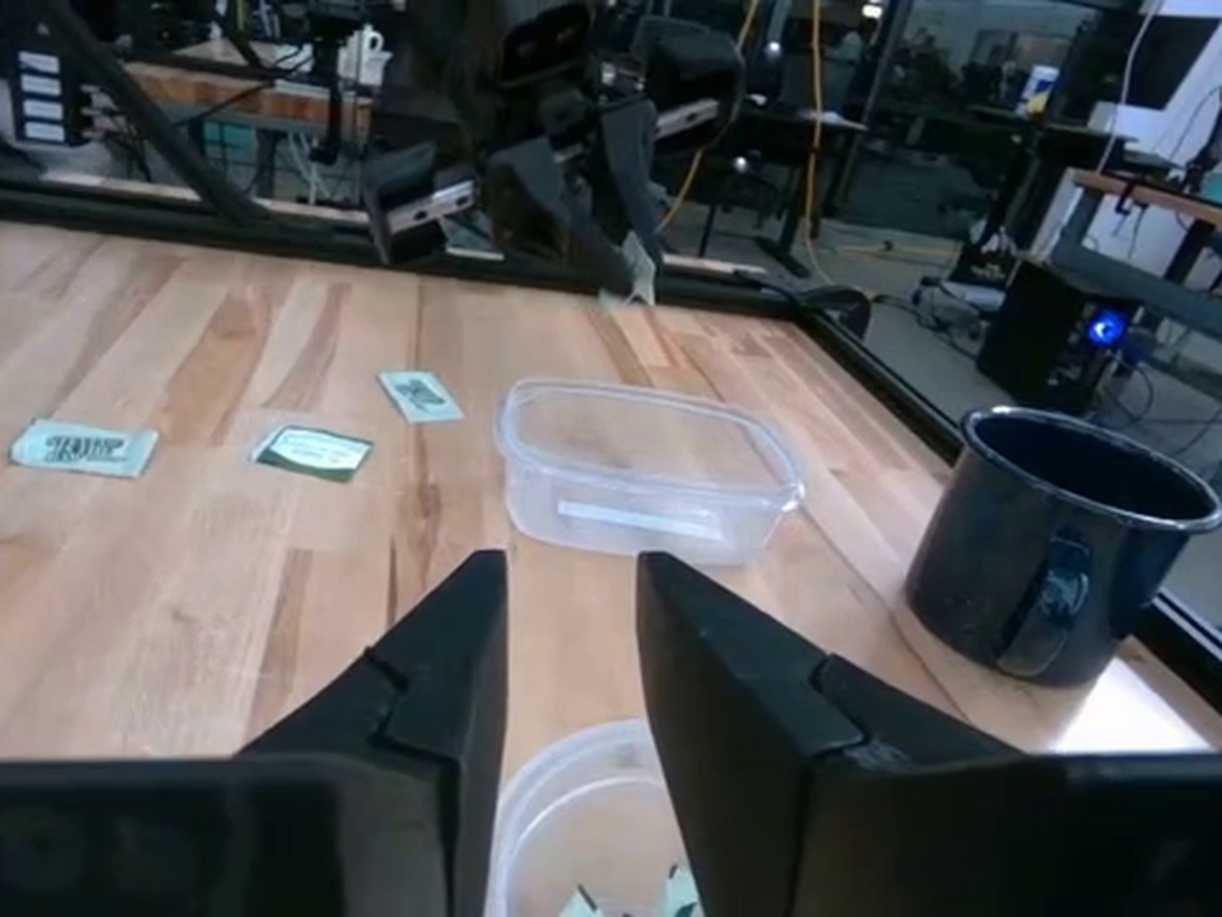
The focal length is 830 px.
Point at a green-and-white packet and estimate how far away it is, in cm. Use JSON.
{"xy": [62, 447], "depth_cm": 39.6}
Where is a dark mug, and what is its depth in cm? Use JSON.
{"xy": [1073, 510], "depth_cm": 31.5}
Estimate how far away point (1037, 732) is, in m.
0.33
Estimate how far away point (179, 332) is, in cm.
53.6
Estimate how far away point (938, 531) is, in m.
0.38
